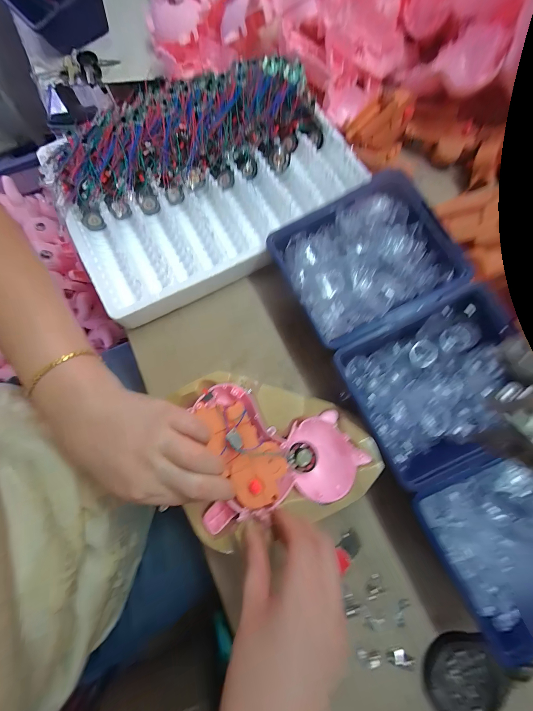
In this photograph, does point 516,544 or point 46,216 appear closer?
point 516,544

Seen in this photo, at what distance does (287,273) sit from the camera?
0.916 ft

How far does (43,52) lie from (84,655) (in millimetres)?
794

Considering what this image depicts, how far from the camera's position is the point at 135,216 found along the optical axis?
314mm

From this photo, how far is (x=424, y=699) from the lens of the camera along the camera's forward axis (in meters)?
0.240

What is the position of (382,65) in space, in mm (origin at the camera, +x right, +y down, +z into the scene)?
(162, -405, 360)

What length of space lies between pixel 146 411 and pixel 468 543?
308mm

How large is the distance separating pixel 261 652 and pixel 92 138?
484 millimetres

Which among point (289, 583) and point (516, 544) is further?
point (516, 544)

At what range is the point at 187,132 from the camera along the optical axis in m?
0.303

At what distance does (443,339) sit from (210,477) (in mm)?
257

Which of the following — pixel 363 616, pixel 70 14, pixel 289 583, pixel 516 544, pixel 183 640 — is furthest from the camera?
pixel 183 640

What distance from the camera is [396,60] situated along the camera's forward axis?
0.356 m

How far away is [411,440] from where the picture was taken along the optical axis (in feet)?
0.826

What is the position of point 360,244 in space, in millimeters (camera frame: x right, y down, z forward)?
(103, -123, 284)

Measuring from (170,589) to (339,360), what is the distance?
0.342 m

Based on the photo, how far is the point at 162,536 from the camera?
319mm

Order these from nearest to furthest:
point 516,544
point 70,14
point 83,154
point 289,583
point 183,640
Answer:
point 289,583 < point 516,544 < point 83,154 < point 70,14 < point 183,640

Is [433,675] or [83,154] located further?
[83,154]

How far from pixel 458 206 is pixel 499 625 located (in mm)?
391

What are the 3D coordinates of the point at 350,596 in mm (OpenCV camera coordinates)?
(83, 239, 256)

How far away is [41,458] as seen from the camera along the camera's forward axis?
0.229m

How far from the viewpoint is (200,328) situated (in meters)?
0.317
